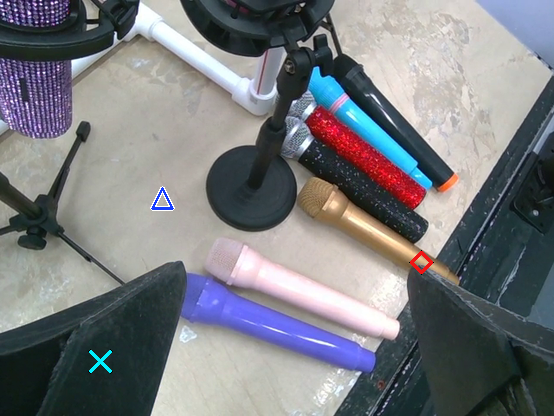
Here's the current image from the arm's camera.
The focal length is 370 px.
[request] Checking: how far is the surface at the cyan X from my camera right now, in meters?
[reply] approx. 0.093 m
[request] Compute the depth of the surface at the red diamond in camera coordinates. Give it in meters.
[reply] approx. 0.452 m
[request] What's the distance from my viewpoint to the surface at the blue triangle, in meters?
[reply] approx. 0.446 m
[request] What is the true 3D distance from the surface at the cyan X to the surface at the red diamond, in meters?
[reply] approx. 0.424 m
